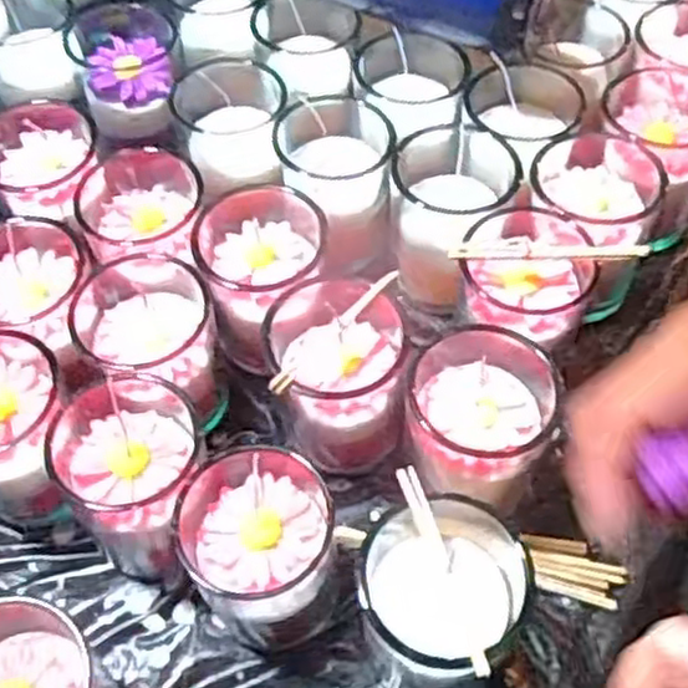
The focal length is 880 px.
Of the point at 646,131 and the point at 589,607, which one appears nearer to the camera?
the point at 589,607

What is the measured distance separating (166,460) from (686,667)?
249 mm

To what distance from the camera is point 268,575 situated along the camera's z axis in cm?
39.0

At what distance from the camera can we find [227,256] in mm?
482

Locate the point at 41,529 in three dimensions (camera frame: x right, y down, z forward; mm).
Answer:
(-165, 101, 479)

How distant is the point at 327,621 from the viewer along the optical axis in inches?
17.68

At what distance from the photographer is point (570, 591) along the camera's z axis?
453mm

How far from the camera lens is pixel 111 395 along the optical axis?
1.417ft

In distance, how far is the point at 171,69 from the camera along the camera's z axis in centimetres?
56.5

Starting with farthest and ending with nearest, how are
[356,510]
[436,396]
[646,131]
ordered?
[646,131] → [356,510] → [436,396]

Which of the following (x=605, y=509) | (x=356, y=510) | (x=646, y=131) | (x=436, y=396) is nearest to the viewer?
(x=605, y=509)

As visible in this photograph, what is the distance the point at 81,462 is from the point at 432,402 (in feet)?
0.558

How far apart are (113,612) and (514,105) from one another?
1.263 feet

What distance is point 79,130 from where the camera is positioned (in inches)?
21.11

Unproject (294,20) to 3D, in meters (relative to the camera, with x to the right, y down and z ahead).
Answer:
(-0.034, -0.223, 0.606)

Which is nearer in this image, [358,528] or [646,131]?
[358,528]

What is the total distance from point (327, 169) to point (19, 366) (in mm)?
220

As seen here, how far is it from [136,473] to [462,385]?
0.163 m

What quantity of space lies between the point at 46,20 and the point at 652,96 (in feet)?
1.351

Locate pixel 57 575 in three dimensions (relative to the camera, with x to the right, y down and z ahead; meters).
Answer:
(-0.152, 0.123, 0.465)

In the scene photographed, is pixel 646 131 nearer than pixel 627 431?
No

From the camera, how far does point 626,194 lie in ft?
1.665

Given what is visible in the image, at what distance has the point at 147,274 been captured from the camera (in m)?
0.492
